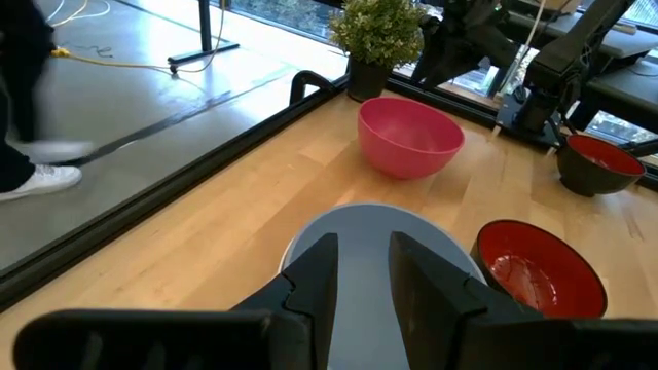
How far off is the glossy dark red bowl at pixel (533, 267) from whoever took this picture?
The camera is 33.5 cm from the glossy dark red bowl at pixel (533, 267).
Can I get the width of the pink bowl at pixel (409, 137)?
14.5 cm
